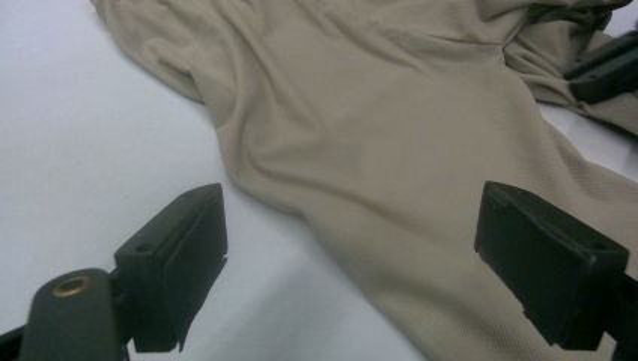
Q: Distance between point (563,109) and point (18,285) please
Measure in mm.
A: 318 millimeters
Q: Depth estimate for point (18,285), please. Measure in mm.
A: 134 millimeters
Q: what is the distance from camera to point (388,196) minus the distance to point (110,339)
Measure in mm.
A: 121 millimeters
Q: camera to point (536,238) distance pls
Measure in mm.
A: 74 millimeters
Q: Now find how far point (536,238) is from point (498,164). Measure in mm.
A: 125 millimeters
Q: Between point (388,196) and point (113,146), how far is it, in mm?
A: 153 millimeters
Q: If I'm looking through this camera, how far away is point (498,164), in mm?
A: 185 millimeters
